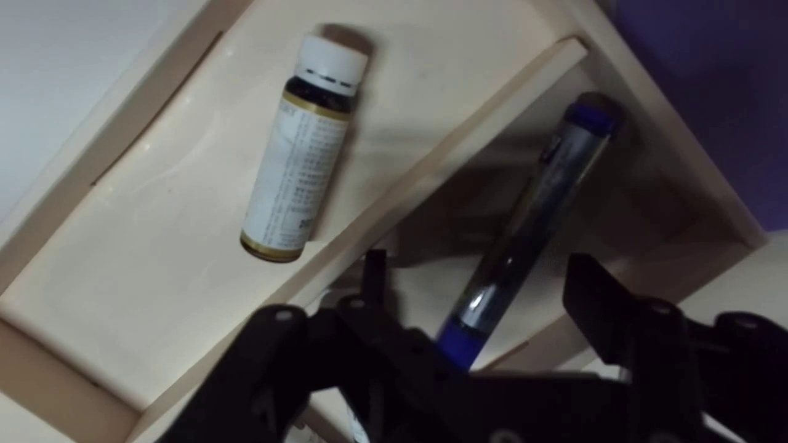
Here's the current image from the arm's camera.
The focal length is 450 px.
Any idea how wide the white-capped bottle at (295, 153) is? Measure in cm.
2.5 cm.

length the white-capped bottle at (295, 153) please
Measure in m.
0.078 m.

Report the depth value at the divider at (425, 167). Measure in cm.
16.5 cm.

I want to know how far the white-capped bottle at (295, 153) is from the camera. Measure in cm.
14.9 cm.

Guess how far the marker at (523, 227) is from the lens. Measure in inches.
6.5 in.

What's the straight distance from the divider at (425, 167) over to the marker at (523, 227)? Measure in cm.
4.2 cm.

